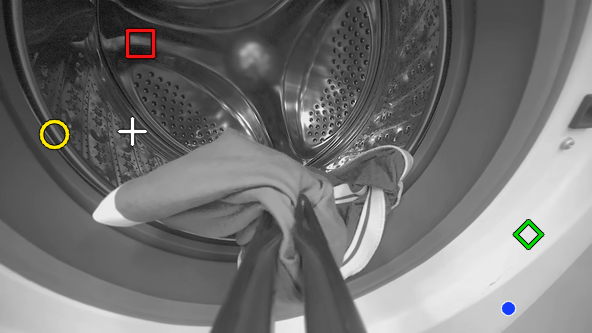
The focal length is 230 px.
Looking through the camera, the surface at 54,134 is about 0.167 m away.
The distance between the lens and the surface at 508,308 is 0.214 m.
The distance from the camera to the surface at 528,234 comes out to 0.173 m.
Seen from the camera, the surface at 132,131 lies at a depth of 0.407 m.
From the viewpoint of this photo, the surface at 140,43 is 0.368 m away.
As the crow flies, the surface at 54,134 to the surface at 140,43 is 0.290 m.
